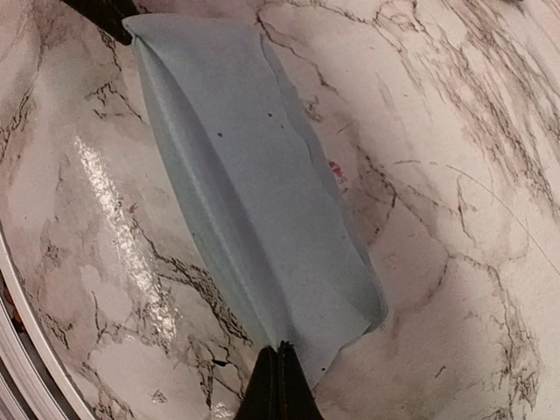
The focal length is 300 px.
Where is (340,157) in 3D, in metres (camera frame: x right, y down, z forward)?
(0.028, -0.021, 0.121)

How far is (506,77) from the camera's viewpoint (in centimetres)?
14.2

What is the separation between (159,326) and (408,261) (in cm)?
10.6

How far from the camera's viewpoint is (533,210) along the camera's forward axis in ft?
0.441

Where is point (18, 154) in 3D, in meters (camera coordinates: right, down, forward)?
(-0.118, -0.025, 0.104)

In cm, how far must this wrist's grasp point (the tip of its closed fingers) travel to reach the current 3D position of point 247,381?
2.6

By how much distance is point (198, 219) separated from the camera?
100 millimetres

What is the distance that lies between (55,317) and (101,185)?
2.42 inches

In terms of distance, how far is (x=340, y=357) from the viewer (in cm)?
11.4

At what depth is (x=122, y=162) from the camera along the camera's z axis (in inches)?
4.34

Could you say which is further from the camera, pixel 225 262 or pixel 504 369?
pixel 504 369

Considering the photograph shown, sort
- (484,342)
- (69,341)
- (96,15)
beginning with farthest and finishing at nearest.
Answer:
(484,342) > (69,341) > (96,15)

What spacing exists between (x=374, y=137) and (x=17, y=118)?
0.169 meters

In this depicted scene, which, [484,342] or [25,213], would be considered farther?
[484,342]

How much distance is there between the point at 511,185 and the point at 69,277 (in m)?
0.224

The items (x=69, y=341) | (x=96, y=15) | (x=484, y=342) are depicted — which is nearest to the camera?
(x=96, y=15)

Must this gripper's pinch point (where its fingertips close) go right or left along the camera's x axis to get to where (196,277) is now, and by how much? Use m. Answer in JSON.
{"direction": "left", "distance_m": 0.030}

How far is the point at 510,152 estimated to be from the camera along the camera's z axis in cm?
13.5

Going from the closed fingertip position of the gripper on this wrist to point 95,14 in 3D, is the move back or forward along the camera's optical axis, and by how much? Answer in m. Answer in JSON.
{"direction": "back", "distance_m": 0.022}

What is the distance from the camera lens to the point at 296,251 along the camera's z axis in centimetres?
10.0

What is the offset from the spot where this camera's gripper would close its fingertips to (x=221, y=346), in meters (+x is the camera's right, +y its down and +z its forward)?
(-0.021, 0.002, 0.015)

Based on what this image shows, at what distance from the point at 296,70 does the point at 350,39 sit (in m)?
0.035

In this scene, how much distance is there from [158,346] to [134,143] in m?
0.082

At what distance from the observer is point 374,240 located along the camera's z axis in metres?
0.120

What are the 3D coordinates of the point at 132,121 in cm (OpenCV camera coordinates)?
(-5.8, -3.6, 11.2)

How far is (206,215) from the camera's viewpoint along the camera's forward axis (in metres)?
0.095
